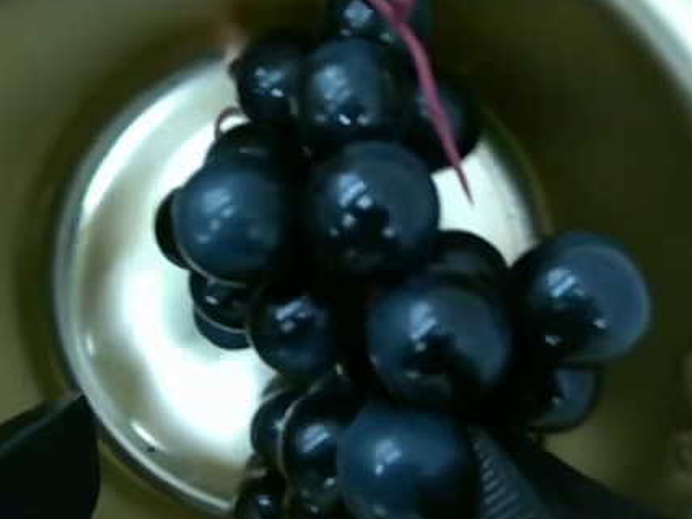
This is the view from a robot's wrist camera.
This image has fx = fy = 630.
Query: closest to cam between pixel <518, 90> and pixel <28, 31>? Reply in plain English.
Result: Pixel <28, 31>, I think.
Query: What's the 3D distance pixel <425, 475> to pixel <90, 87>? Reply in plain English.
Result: ~10.7cm
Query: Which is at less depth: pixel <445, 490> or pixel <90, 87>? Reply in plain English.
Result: Pixel <445, 490>.
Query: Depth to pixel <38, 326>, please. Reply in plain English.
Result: 15.7cm.
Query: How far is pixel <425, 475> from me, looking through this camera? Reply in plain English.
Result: Roughly 9.1cm.
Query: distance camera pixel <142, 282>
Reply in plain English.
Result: Roughly 16.3cm.
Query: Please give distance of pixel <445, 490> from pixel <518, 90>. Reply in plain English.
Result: Straight line: 8.7cm.
